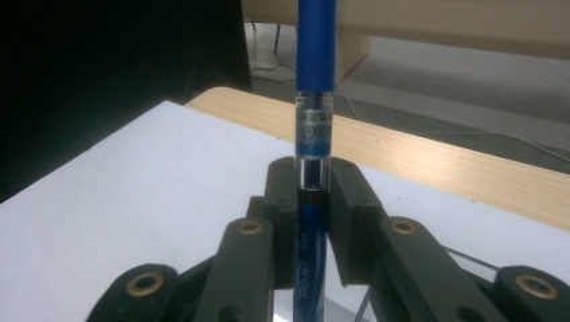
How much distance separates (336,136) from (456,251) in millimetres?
189

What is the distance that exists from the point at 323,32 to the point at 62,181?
0.341 m

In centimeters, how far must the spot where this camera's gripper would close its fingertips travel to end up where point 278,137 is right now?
26.1

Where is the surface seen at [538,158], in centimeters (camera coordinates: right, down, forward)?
(106.4, -0.9, 121.5)

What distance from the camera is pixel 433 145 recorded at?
0.337 m

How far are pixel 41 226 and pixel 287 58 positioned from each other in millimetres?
1949

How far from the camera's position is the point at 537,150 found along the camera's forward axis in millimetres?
1248

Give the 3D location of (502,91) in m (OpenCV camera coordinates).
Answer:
(1.194, -0.381, 1.590)

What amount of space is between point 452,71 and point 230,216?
1.971 metres

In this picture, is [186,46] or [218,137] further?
[186,46]

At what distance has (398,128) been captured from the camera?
1424mm

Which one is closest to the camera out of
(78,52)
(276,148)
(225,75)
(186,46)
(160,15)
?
(276,148)

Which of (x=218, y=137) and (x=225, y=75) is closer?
(x=218, y=137)

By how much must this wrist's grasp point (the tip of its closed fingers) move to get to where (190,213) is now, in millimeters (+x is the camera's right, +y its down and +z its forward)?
(-94, 41, 152)

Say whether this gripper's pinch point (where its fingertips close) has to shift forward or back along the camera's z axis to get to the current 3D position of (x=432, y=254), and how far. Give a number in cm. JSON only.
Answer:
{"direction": "back", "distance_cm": 5.4}

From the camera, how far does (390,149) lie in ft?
1.108

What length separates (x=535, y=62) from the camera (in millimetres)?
1794

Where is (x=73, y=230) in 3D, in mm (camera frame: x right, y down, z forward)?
(-189, 62, 260)

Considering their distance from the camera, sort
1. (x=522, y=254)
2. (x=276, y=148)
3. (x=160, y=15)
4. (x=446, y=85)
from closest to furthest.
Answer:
(x=522, y=254) → (x=276, y=148) → (x=160, y=15) → (x=446, y=85)

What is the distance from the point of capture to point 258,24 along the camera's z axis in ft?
8.496

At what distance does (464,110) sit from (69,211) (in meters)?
1.681

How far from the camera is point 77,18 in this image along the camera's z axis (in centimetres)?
73.1

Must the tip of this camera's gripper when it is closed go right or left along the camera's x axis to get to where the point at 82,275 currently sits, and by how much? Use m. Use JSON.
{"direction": "left", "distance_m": 0.166}

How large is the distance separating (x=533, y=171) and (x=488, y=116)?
1.398 meters

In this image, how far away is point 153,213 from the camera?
267mm

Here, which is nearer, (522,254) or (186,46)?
(522,254)

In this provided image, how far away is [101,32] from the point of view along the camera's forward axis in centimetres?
78.9
